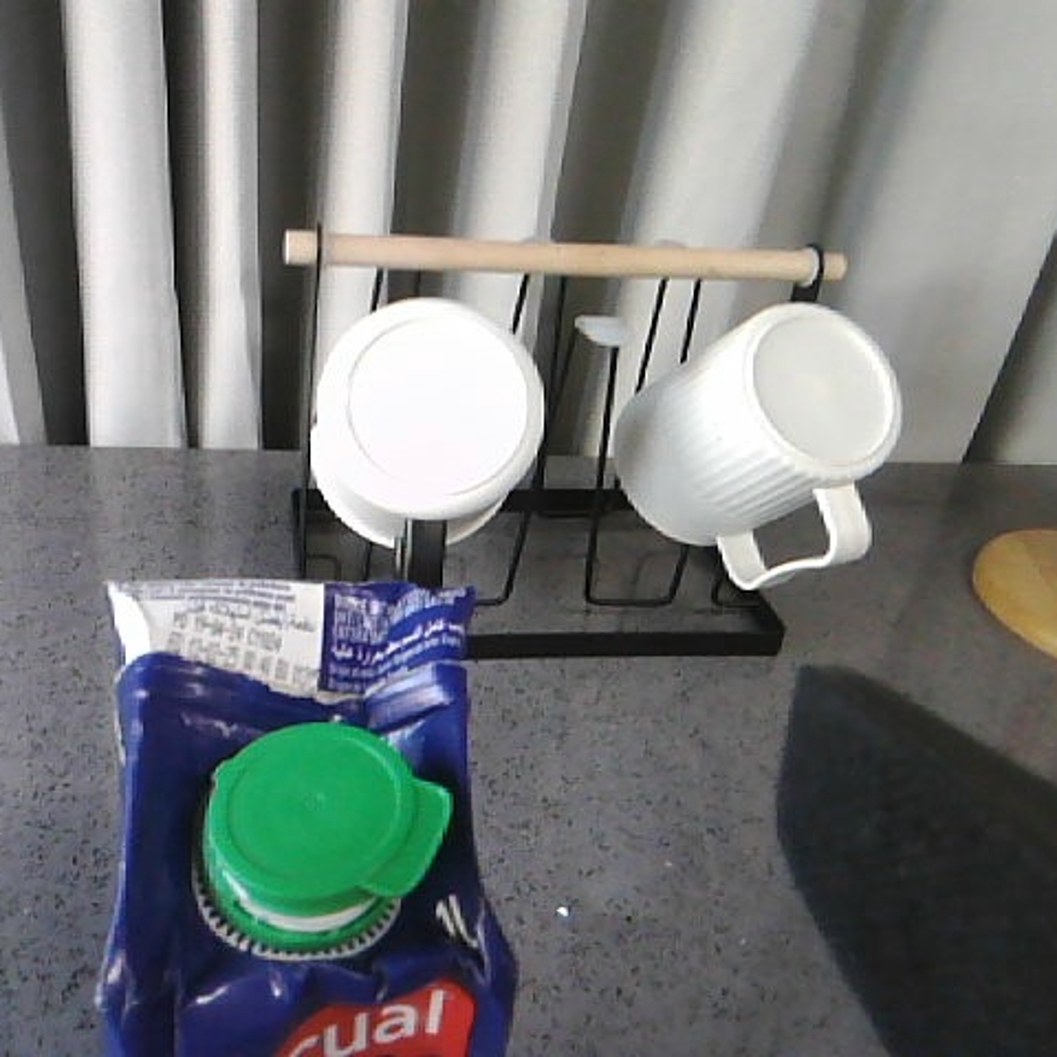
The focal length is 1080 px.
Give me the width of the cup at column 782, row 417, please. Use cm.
11.3 cm
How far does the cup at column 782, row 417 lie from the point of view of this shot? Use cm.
42.0 cm
